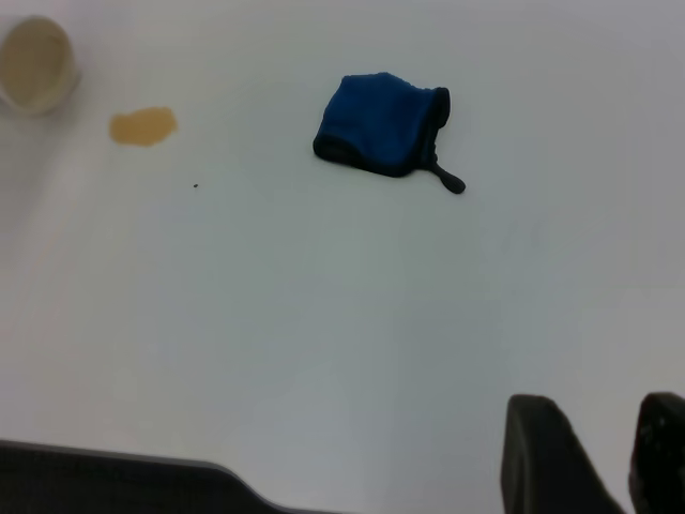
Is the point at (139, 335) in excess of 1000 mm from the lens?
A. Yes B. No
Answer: B
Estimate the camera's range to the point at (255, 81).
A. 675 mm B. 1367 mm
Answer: A
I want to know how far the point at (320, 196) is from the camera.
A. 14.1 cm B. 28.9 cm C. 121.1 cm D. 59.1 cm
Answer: D
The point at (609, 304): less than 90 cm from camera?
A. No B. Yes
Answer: B
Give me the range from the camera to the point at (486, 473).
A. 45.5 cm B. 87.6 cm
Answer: A
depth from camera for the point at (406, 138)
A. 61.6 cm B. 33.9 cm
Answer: A
